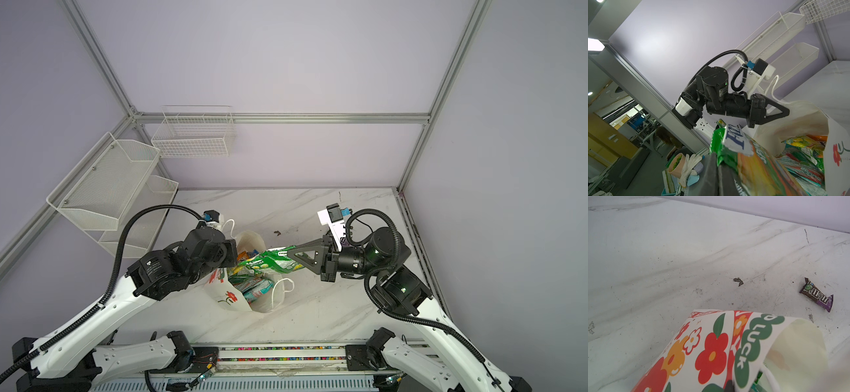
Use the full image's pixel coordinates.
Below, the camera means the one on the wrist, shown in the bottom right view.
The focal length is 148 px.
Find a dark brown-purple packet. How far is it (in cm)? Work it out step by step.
Position in the image: (816, 295)
Endpoints: (804, 285), (832, 304)
Apparent size = sqrt((832 - 804)^2 + (304 - 285)^2) = 34 px
Physical size: about 11.0 cm
Depth = focal length * physical size / apparent size = 148 * 11.0 / 34 = 47.9 cm
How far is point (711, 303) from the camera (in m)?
0.40
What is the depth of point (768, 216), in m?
0.59
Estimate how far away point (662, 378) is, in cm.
14.8
